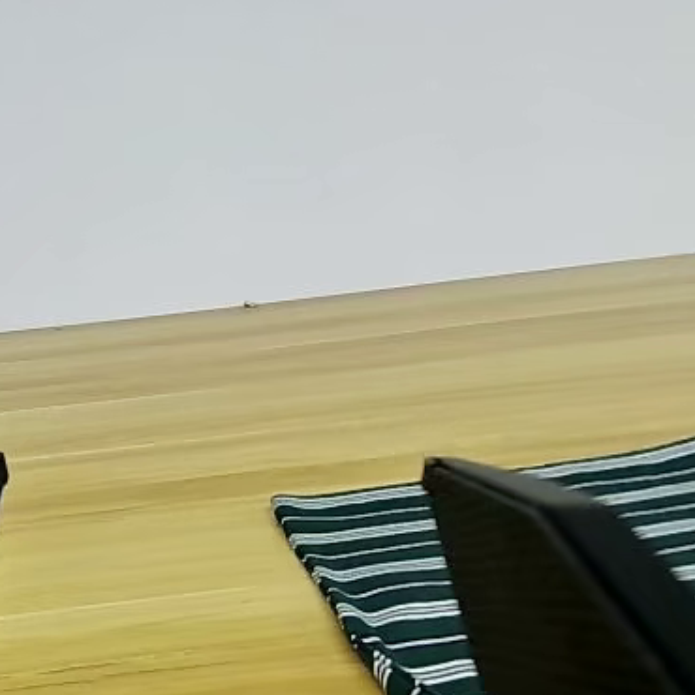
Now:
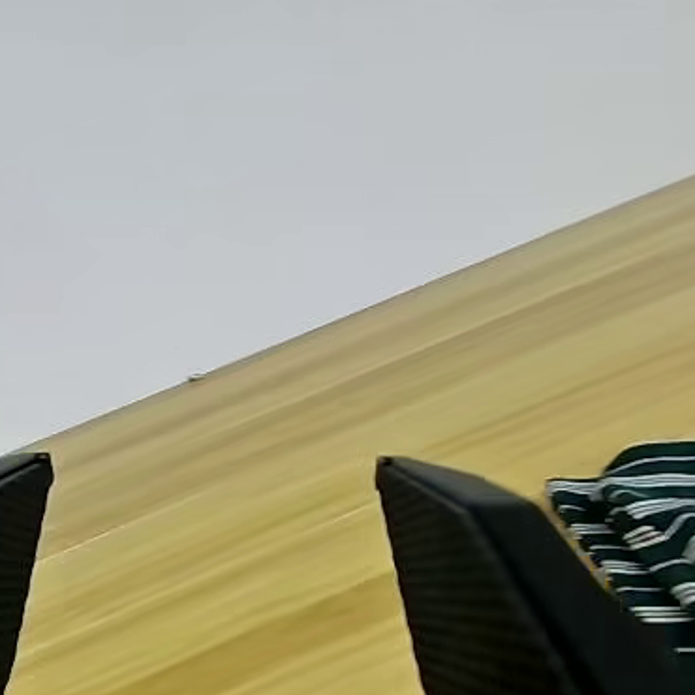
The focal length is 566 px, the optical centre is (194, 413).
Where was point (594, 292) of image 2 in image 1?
[622, 318]
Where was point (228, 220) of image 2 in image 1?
[320, 168]
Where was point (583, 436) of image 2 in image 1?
[556, 412]
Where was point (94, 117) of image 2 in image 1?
[230, 40]
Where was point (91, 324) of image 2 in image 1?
[173, 229]
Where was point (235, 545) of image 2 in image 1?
[253, 423]
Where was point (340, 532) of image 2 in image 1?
[340, 432]
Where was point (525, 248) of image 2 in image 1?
[581, 270]
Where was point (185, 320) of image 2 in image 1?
[255, 249]
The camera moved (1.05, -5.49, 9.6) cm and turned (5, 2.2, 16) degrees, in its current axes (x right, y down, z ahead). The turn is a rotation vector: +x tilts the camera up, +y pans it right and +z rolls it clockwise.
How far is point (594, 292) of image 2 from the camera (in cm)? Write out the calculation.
Match in image 1: (622, 318)
Lens distortion: small
With the camera's turn undone = (622, 318) rotated by (-5, -2.2, -16) degrees = (548, 264)
Shift in x = 548 - 594 = -46 px
Pixels from centre = 548 - 194 = 354 px
Depth = (focal length * move right - pixels from centre * move ahead) / shift = (566 * 1.05 - 354 * 9.6) / (-46) = (594.3 - 3398.4) / (-46) = -2804.1 / (-46) = 61.0 cm
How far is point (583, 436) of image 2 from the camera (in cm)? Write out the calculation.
Match in image 1: (556, 412)
Lens distortion: small
With the camera's turn undone = (556, 412) rotated by (-5, -2.2, -16) degrees = (518, 366)
Shift in y = 366 - 436 = -70 px
Pixels from centre = 366 - 413 = -47 px
Depth = (focal length * move down - pixels from centre * move ahead) / shift = (566 * (-5.49) - (-47) * 9.6) / (-70) = (-3107.34 - (-451.2)) / (-70) = -2656.14 / (-70) = 37.9 cm
